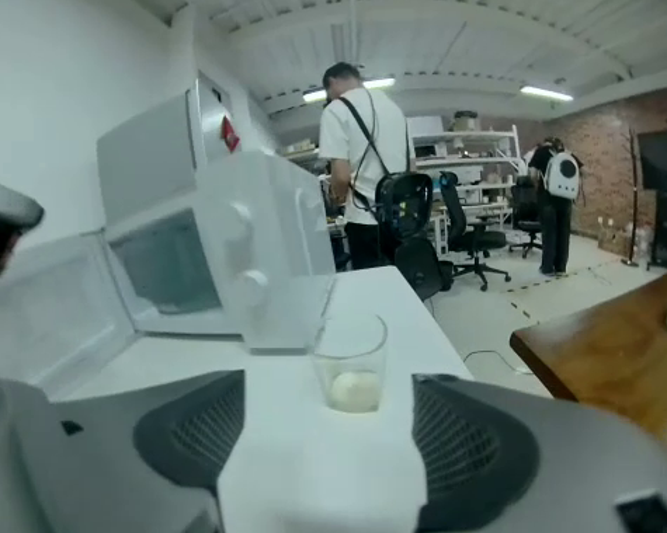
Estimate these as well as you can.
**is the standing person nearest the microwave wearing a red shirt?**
no, that person's shirt is white.

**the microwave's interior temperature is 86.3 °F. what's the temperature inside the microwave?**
it's 86.3 °F inside the microwave.

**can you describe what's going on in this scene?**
a gripper is held over a white surface with a clear cup between its fingers and an open white microwave off to the left. behind that is a bright workspace with office chairs, shelves and people wearing bags on their backs, and a brick wall is visible on the right.

**how far the white desk at <417, 309> from the microwave at <245, 268>**
28.1 centimeters

**Is the point at <388, 298> at a shallower depth than the point at <250, 387>?**
no

**What's farther from the viewpoint: the small red label at <228, 135> or the white desk at <417, 309>?**
the small red label

**Tell me how much more distant the point at <301, 86> is than the point at <254, 302>.**
254.3 centimeters

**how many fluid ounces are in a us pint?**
there are 16 fluid ounces in a us pint.

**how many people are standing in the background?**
there are two people standing in the background.

